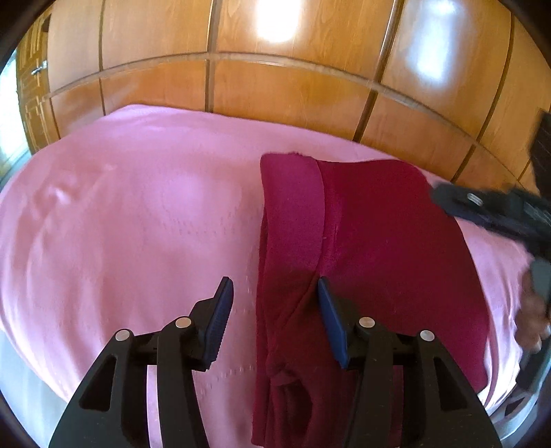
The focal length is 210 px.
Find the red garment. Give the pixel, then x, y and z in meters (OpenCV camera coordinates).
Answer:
[379, 234], at (0.085, 0.004, 0.164)

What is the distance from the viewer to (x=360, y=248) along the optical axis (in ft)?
0.51

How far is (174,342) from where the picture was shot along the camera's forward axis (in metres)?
0.06

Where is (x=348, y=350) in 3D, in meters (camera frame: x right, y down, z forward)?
(0.026, 0.045, 0.066)

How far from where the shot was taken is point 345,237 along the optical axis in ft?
0.52

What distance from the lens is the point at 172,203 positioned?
221mm

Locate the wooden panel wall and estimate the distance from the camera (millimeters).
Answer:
(292, 100), 436 millimeters

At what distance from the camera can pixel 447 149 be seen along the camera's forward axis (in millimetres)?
440

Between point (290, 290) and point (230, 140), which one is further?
point (230, 140)

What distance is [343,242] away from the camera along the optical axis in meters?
0.16

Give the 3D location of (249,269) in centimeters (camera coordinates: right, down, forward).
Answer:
(-2.5, 3.6, 18.7)

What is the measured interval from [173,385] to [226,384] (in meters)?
0.10

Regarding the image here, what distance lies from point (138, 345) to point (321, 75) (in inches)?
21.00

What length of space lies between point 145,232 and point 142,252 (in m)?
0.03

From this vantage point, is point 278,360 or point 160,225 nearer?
point 278,360

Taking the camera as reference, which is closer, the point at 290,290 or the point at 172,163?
the point at 290,290

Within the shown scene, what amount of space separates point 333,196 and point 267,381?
15.3 centimetres

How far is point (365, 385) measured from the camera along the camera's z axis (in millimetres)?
45

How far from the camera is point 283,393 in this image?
91 millimetres
